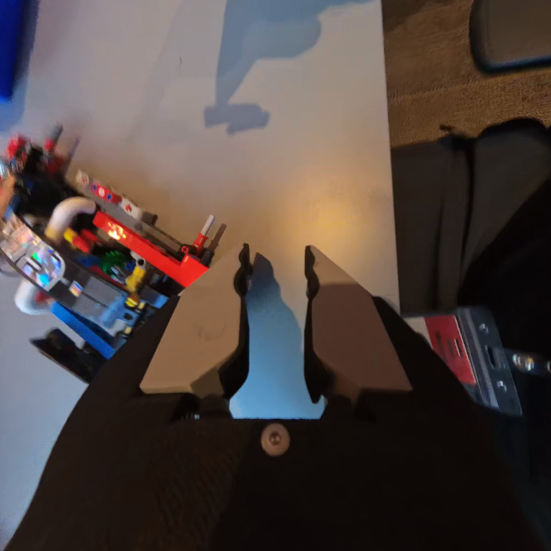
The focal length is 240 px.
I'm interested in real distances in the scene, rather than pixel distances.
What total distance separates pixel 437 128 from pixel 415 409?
95.5 centimetres

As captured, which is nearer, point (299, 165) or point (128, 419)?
point (128, 419)

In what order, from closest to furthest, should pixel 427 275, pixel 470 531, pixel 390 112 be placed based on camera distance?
1. pixel 470 531
2. pixel 427 275
3. pixel 390 112

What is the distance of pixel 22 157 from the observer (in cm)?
16.8

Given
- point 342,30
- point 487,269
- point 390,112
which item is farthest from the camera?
point 390,112

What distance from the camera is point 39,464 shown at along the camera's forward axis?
226 millimetres

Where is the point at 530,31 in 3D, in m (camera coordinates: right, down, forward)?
(0.165, -0.158, 0.151)

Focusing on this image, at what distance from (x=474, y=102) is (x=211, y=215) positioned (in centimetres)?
96.3

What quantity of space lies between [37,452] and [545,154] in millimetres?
521

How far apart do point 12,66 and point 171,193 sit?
21.6 centimetres

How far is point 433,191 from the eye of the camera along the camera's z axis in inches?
9.22

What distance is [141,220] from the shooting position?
7.05 inches

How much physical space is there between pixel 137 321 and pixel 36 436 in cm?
19.6

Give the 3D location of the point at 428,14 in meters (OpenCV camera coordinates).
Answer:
(0.474, -0.816, 0.731)

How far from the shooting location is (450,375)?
0.066m

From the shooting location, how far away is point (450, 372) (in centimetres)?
6.7

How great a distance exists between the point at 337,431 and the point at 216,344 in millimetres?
41

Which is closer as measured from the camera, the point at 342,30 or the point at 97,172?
the point at 342,30

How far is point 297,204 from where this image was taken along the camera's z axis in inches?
6.60

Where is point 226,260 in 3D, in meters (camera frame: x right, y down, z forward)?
(-0.023, -0.008, 0.115)

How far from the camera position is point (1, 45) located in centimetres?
21.1

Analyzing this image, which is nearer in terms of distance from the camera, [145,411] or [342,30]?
[145,411]

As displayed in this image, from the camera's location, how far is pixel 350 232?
15.9 centimetres
